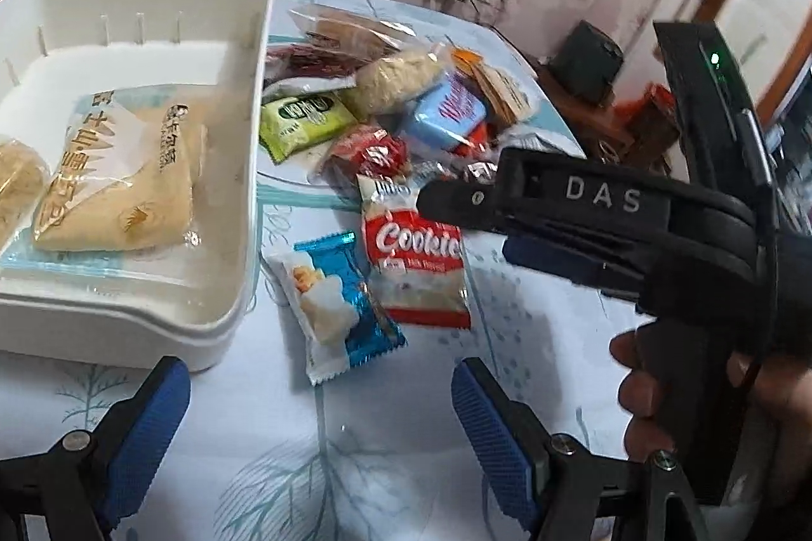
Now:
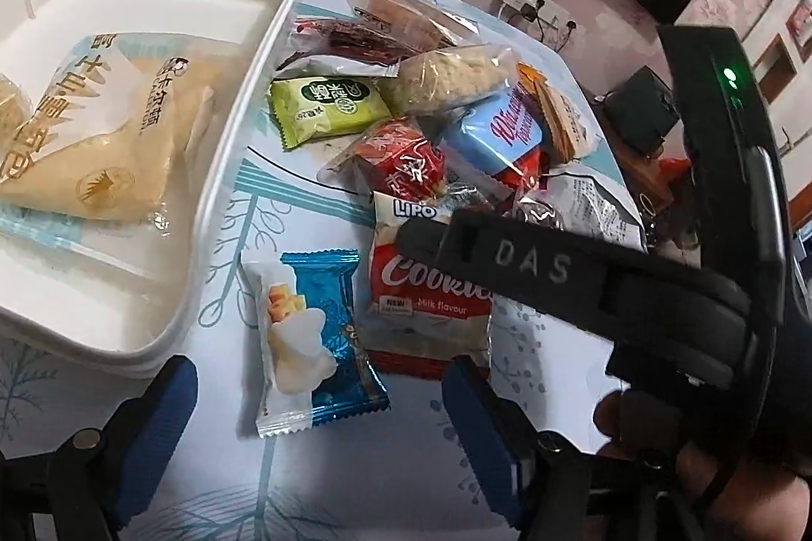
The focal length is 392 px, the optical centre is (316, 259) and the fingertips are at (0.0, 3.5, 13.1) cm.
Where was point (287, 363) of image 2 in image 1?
[321, 321]
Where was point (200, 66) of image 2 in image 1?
[195, 108]
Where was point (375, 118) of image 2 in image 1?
[343, 124]
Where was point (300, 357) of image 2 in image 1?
[331, 313]
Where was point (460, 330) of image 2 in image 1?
[443, 282]
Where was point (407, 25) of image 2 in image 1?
[353, 38]
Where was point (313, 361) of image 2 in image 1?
[341, 314]
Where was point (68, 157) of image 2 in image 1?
[100, 201]
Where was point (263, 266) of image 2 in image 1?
[282, 256]
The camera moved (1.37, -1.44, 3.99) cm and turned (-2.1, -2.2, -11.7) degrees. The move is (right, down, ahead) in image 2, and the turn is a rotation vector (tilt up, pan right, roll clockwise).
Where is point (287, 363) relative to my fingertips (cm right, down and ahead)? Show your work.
Same point in image 1: (321, 321)
Lens distortion: small
With the camera's turn undone = (321, 321) rotated by (2.1, 2.2, 11.7) degrees = (325, 308)
Shift in y = 308 - 363 = -55 px
Pixels from centre = 308 - 259 = 49 px
Depth = (focal length * move down - pixels from centre * move ahead) / shift = (392 * (-1.44) - 49 * 3.99) / (-55) = (-564.48 - 195.51) / (-55) = -759.99 / (-55) = 13.8 cm
Right of the camera = (x - centre x) * depth / focal length = (287 - 316) * 13.8 / 392 = -1.0 cm
Down from the camera = (y - centre y) * depth / focal length = (363 - 259) * 13.8 / 392 = 3.7 cm
From the fingertips = (right, down, depth) - fingertips = (-1.0, 3.7, 13.8) - (0.0, 3.5, 13.1) = (-1.0, 0.2, 0.7) cm
Between the fingers? maybe
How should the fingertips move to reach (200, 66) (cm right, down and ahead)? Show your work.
Same point in image 1: (195, 108)
Lens distortion: too large to triangulate
Depth by eye ≈ 16.4 cm
Right of the camera ≈ -5.5 cm
Down from the camera ≈ -9.1 cm
From the fingertips = (right, down, depth) - fingertips = (-5.5, -9.1, 16.4) - (0.0, 3.5, 13.1) = (-5.5, -12.6, 3.3) cm
Between the fingers? no
